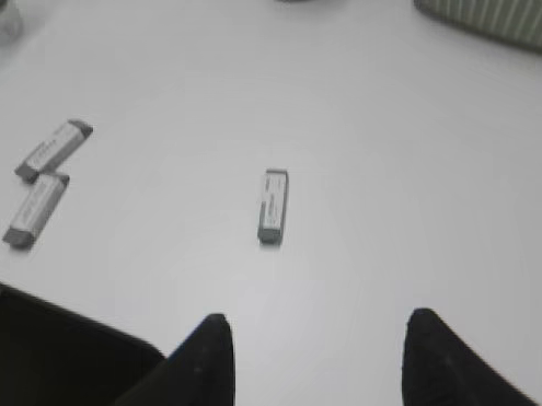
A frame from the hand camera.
[INFO] the lone eraser forward separation from fingertips along the gripper's axis: 24.5 centimeters
